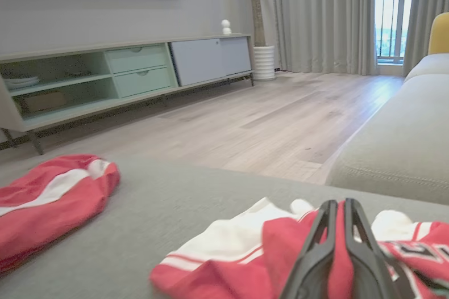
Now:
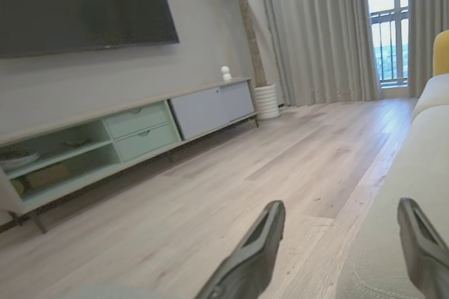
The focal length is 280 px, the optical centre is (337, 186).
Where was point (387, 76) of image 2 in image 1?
[384, 53]
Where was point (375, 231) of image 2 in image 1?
[361, 139]
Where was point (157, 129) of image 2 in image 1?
[155, 71]
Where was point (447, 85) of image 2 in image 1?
[438, 61]
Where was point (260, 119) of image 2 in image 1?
[256, 79]
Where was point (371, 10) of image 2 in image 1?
out of view
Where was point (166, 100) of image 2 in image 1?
[167, 43]
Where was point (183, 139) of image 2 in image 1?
[180, 85]
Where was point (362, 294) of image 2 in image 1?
[347, 173]
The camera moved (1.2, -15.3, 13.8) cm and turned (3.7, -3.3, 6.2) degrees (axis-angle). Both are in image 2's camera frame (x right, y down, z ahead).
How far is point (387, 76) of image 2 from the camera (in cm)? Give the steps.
Match in image 1: (384, 53)
Lens distortion: small
Without the rotation = (384, 53) rotated by (-3.7, 3.3, -6.2) degrees = (386, 68)
Disparity in y = 68 - 76 = -8 px, too small to triangulate
Depth ≈ 338.9 cm
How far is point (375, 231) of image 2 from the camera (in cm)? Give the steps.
Match in image 1: (361, 139)
Lens distortion: small
Without the rotation = (361, 139) rotated by (-3.7, 3.3, -6.2) degrees = (373, 154)
Disparity in y = 154 - 231 = -77 px
Pixels from centre = 154 - 186 = -32 px
Depth = (focal length * move down - pixels from centre * move ahead) / disparity = (280 * (-15.3) - (-32) * 13.8) / (-77) = (-4284 - (-441.6)) / (-77) = -3842.4 / (-77) = 49.9 cm
